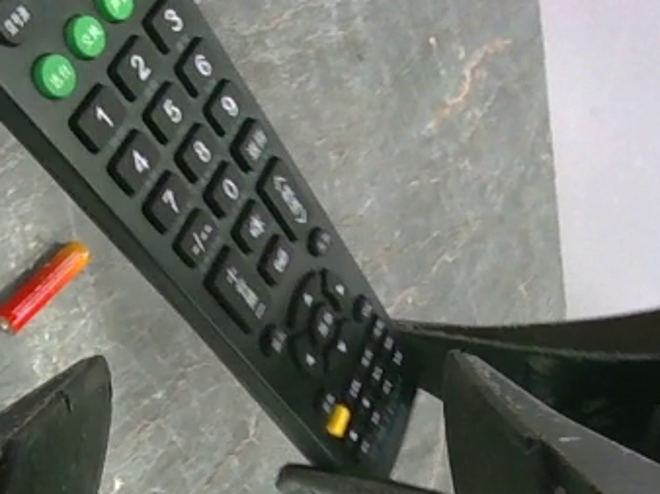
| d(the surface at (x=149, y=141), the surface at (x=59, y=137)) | 0.019 meters. |
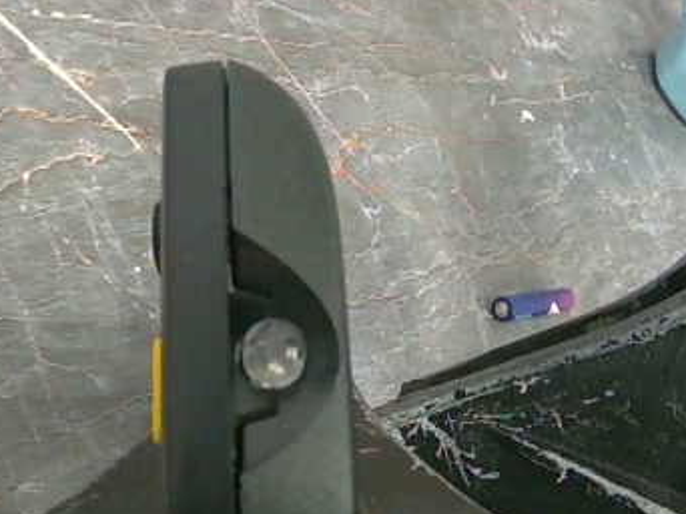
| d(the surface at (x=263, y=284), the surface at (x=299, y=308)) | 0.004 meters. |
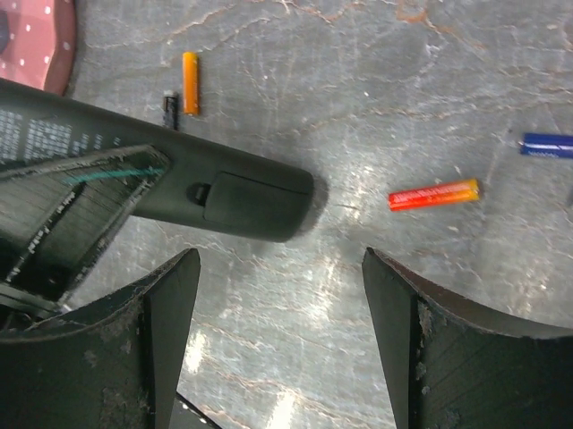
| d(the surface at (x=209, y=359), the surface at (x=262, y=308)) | 0.065 meters. |
